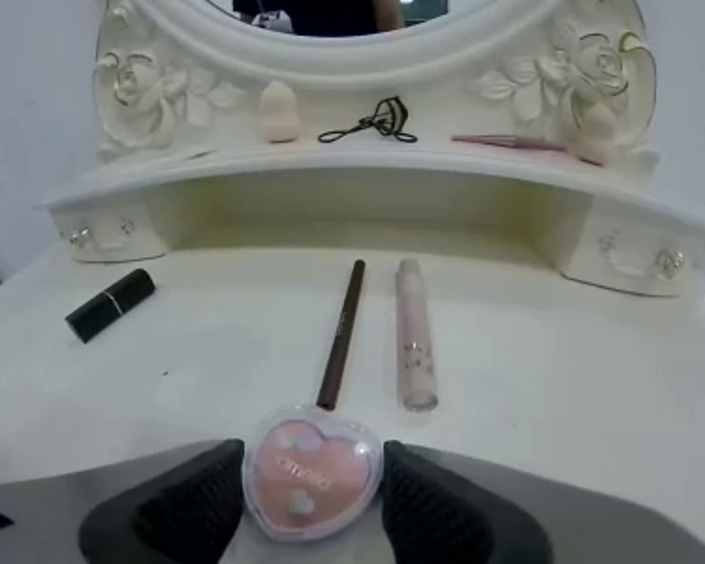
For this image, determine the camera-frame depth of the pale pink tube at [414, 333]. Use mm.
~157 millimetres
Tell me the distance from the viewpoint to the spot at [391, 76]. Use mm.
~243 millimetres
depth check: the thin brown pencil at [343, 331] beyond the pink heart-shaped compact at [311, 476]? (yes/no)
yes
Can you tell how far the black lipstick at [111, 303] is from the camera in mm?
~173 millimetres
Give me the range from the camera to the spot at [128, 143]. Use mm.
~293 millimetres
